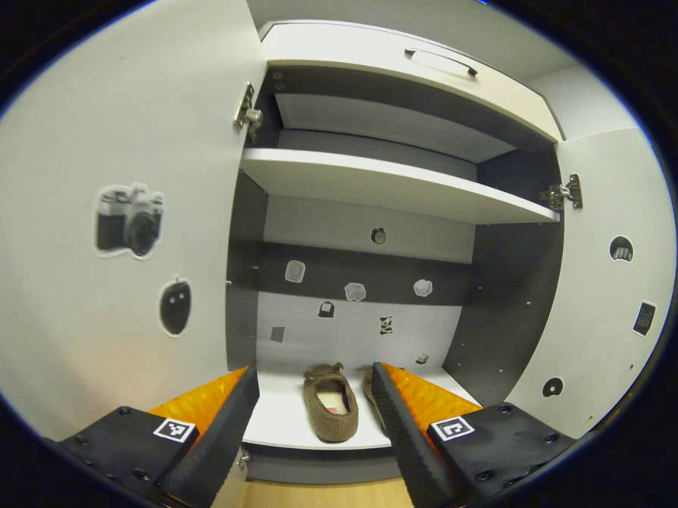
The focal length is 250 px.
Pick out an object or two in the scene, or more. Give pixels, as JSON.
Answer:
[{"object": "shoe cabinet", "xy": [395, 200]}]

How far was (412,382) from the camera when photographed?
11.2 centimetres

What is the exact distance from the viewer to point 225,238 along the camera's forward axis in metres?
0.213

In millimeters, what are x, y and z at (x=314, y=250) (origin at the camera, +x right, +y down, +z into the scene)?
(-53, -7, 514)

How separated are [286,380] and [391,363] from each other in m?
0.267

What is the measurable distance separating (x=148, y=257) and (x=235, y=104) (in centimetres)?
17.5

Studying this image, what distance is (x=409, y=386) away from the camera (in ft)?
0.355

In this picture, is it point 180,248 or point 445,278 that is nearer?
point 180,248

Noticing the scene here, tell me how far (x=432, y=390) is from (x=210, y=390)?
0.116 metres

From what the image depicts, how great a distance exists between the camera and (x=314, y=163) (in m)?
0.261

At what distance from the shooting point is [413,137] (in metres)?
0.457

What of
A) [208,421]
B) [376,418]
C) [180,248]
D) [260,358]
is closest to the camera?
[208,421]

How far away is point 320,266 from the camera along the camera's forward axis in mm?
520

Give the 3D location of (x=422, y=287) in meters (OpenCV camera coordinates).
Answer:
(0.200, 0.088, 0.550)

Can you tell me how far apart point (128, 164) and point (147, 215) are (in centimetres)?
3.4

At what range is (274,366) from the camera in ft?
1.697

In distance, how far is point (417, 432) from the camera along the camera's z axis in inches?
2.64

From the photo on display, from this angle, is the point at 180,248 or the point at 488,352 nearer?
the point at 180,248
